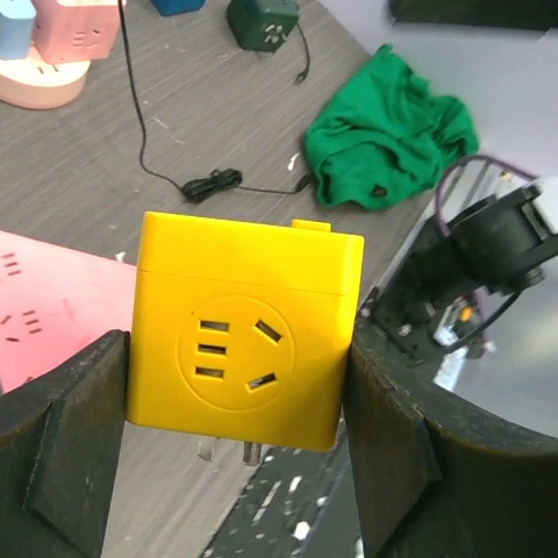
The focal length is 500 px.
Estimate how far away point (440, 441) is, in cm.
7.3
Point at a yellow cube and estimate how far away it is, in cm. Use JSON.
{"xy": [245, 291], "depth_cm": 12.8}
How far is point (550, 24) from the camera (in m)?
0.168
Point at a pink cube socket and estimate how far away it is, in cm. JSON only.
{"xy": [78, 23], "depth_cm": 38.7}
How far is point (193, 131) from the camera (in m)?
0.495
